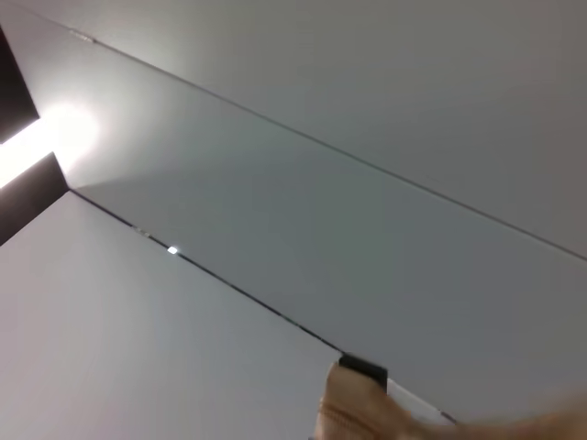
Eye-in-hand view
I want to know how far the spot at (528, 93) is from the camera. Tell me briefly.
43.0 centimeters, roughly.

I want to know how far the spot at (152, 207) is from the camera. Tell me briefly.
96.1 centimeters, roughly.

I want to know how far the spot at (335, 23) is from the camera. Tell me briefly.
49.1 centimeters, roughly.

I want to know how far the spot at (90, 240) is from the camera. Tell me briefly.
104.6 centimeters, roughly.

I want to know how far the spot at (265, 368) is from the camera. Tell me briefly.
87.9 centimeters, roughly.

